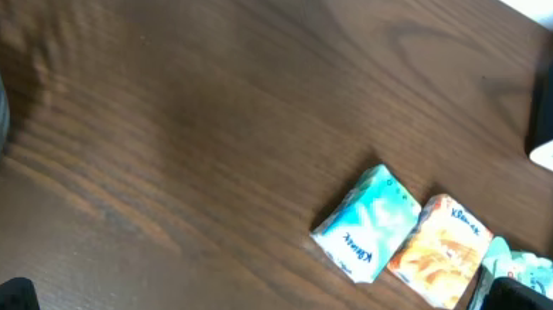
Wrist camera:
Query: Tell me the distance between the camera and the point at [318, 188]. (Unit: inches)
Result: It's about 14.4 in away.
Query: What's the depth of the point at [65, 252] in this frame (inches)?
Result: Around 11.9 in.
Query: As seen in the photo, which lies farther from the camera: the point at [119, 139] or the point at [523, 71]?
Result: The point at [523, 71], I'd say.
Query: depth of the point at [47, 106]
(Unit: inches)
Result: Estimated at 12.5 in.
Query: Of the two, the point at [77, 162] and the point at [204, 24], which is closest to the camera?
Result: Pretty sure it's the point at [77, 162].
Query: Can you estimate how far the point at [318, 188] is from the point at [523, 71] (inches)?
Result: ~10.0 in
